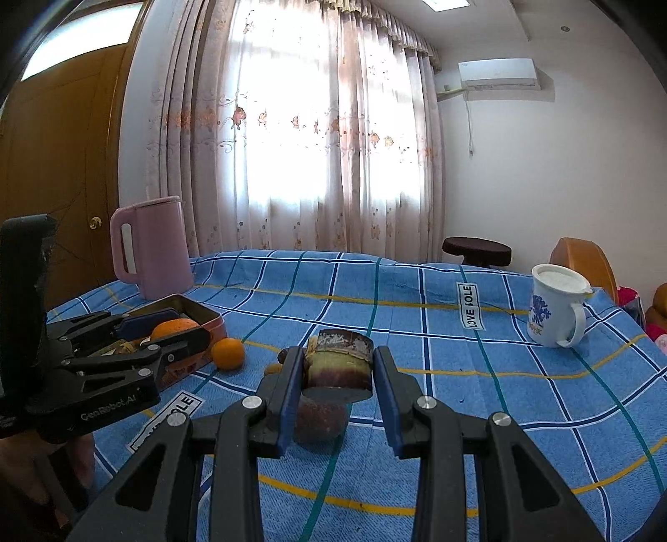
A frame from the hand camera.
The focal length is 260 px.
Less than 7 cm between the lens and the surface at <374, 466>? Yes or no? No.
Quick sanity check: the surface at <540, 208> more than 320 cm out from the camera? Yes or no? No.
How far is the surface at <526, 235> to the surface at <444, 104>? 156.9 cm.
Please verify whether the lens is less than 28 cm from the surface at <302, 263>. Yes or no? No.
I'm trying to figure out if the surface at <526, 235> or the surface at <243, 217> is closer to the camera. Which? The surface at <243, 217>.
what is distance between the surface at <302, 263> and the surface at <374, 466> 39.5 cm.
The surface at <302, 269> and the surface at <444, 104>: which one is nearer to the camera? The surface at <302, 269>.
